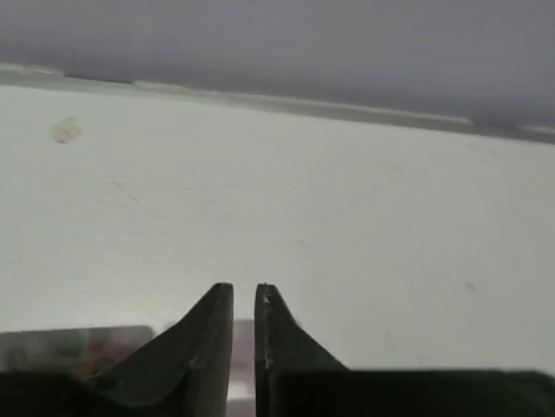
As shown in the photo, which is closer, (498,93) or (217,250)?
(217,250)

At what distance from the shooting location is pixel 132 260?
1.471 ft

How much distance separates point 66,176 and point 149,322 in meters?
0.164

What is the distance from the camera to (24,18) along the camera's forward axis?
1.563 ft

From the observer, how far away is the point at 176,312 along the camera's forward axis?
0.438m

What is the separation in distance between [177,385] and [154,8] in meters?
0.482

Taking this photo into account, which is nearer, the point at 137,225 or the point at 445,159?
the point at 137,225

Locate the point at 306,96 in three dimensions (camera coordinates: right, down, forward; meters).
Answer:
(0.036, -0.141, 0.633)

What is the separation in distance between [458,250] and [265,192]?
23.7cm

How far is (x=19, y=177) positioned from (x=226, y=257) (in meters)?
0.209

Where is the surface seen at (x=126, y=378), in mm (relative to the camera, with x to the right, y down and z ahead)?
(-24, 27, 75)

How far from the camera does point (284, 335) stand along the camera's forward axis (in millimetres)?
99

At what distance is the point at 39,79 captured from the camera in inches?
20.34

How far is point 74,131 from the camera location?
492mm

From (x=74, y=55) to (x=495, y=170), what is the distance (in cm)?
53.2

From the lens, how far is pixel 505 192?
639 mm

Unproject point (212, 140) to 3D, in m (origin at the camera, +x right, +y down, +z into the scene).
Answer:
(-0.071, -0.074, 0.538)

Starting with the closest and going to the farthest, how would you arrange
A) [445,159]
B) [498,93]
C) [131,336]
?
1. [131,336]
2. [445,159]
3. [498,93]

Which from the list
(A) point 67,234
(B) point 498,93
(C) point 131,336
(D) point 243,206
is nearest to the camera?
(C) point 131,336

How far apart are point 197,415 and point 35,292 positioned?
1.250 ft

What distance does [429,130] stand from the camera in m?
0.656

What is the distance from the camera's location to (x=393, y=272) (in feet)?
1.739
